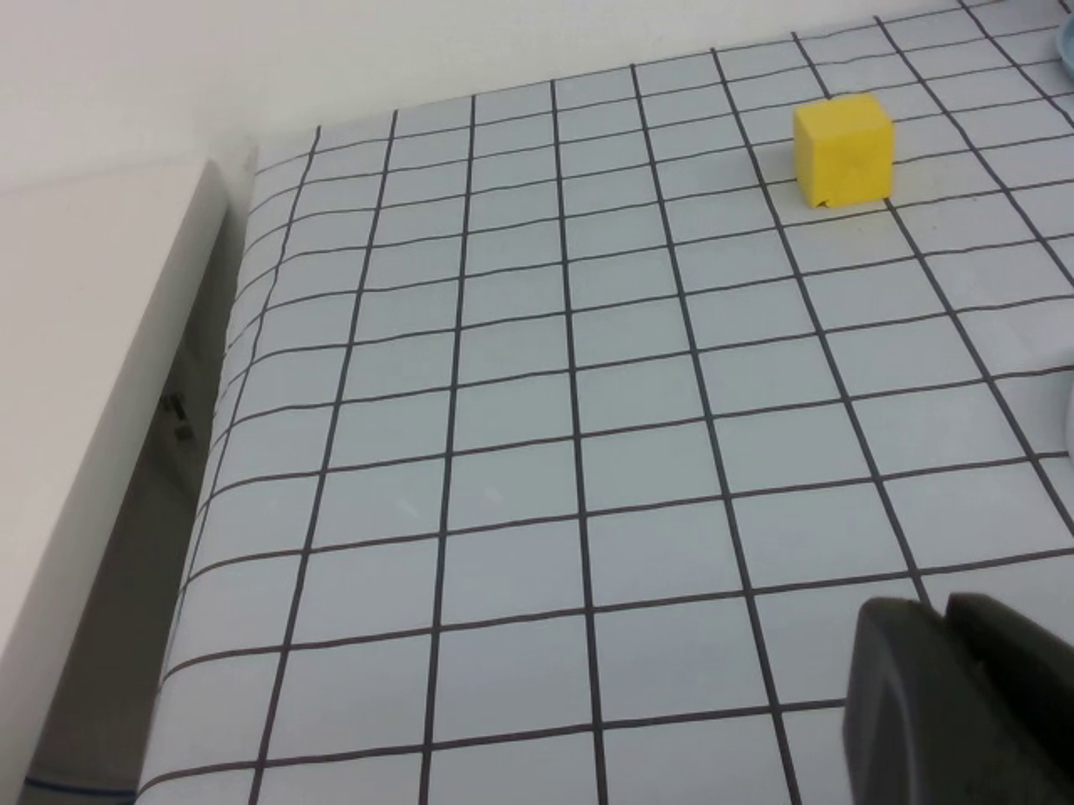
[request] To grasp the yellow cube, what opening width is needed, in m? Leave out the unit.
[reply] 0.043
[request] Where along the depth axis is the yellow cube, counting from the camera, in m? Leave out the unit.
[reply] 0.442
